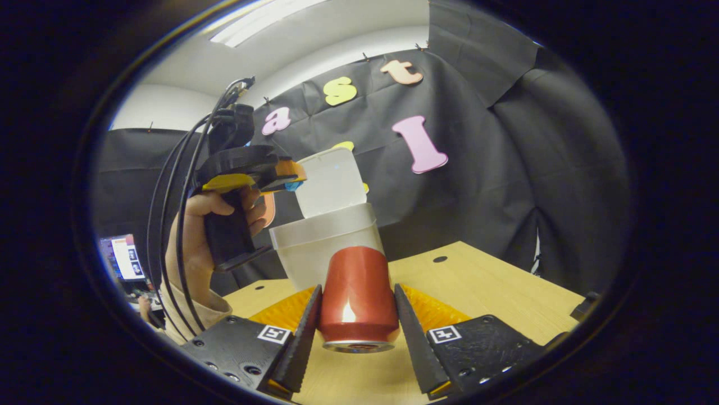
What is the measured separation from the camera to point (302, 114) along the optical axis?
0.911 meters

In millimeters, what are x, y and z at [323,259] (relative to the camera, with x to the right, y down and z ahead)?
(-66, 101, 299)

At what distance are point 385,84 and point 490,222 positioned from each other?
97.7cm

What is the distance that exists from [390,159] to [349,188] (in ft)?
1.285

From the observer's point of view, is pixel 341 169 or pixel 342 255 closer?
pixel 342 255

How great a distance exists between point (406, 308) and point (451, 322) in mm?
33

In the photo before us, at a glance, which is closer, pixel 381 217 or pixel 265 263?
pixel 381 217

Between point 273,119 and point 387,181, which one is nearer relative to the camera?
point 387,181

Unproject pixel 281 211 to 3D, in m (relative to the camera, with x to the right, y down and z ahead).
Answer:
(-0.436, 0.018, 0.914)

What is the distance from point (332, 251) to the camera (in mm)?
296

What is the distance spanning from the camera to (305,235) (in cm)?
30.0

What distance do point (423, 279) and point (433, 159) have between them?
21.37 inches

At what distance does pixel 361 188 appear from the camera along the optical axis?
18.63 inches

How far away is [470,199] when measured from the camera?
0.692 metres

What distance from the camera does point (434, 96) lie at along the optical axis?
0.678 metres

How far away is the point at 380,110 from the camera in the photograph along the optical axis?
798 mm

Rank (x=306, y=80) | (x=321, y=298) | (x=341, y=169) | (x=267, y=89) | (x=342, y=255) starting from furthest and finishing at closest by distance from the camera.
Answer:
(x=267, y=89) > (x=306, y=80) > (x=341, y=169) > (x=342, y=255) > (x=321, y=298)

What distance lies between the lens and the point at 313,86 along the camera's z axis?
90.2 centimetres

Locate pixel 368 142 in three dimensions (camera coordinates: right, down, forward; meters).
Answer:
(0.034, -0.361, 0.814)

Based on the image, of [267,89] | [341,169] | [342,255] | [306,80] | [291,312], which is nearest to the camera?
[291,312]

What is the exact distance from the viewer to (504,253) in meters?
0.636

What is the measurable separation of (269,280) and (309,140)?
0.928 m

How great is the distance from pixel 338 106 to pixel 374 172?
1.672 feet
